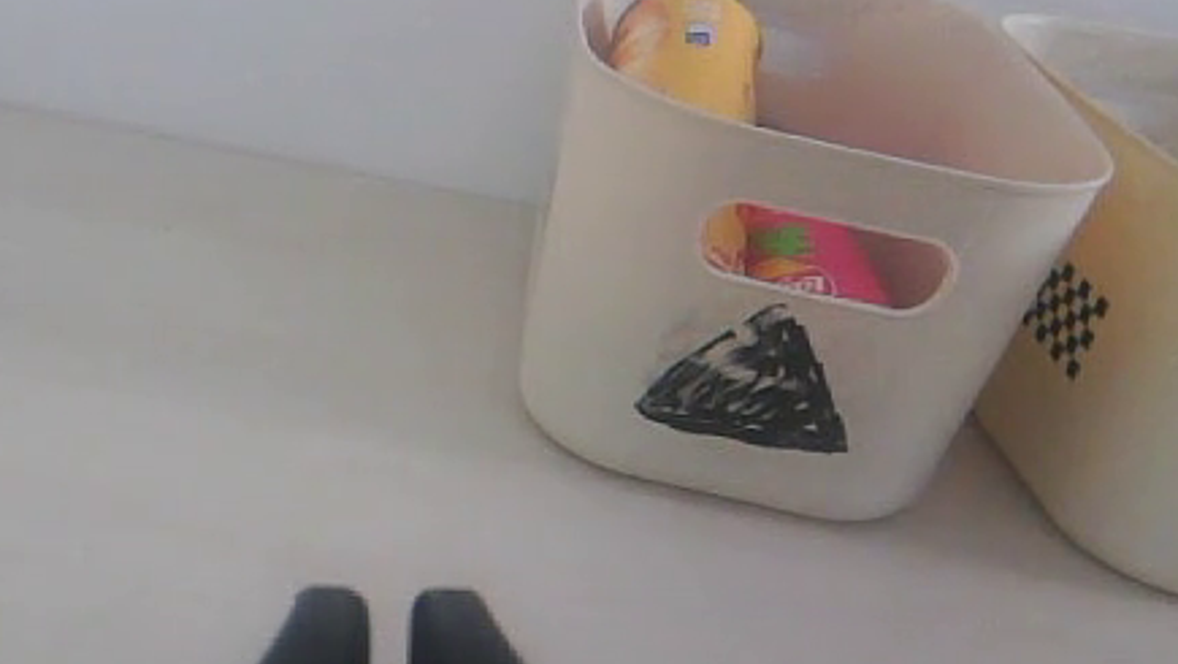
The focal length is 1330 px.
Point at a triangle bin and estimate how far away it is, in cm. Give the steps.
Position in the image: (635, 329)
Edges: (553, 186), (1034, 291)
Span in the image = sqrt((1034 - 553)**2 + (291 - 186)**2) = 492 px
True span ~ 15.8 cm
Depth = focal length * true span / span in the image = 1330 * 15.8 / 492 = 42.7 cm
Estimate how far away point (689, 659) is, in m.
0.41
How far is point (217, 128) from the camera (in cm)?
67.1
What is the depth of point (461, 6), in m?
0.63
